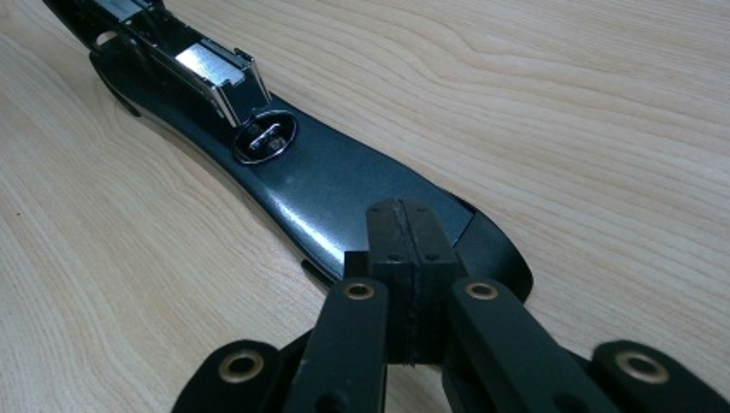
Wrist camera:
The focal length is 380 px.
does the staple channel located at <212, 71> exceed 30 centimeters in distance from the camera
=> no
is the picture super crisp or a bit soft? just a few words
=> a bit soft and grainy
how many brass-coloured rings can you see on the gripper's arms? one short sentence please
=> there are four brass-coloured rings.
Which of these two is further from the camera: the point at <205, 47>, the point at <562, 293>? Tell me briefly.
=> The more distant is the point at <205, 47>.
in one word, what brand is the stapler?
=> can't tell from the photo, no brand name is readable on it.
